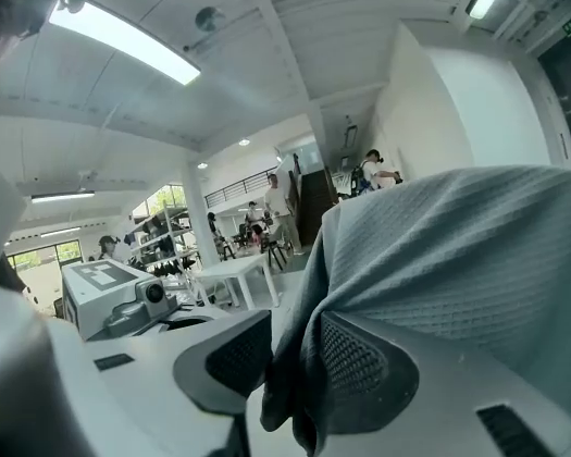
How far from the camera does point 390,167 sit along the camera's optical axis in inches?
112.04

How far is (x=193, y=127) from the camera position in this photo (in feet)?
7.307

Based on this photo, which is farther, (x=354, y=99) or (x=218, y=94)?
(x=354, y=99)

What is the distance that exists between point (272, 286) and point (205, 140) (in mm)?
2781

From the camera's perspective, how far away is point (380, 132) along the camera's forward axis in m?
2.805

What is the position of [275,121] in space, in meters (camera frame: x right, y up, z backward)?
(-0.169, 1.683, -2.323)

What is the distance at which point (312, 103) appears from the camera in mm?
2094

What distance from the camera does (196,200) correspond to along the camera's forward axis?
9.621 ft

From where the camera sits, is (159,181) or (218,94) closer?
(218,94)

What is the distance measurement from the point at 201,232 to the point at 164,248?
29.81 inches

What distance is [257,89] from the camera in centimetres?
184.3

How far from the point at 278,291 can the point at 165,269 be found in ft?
8.382

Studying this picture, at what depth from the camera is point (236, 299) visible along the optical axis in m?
2.473

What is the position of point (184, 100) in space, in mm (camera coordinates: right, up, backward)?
(-1306, 1622, -1611)

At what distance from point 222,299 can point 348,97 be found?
162.63 inches

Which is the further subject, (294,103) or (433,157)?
(294,103)

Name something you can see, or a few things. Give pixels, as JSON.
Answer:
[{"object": "garment", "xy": [472, 270]}]

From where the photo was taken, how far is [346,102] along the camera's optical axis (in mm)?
2478
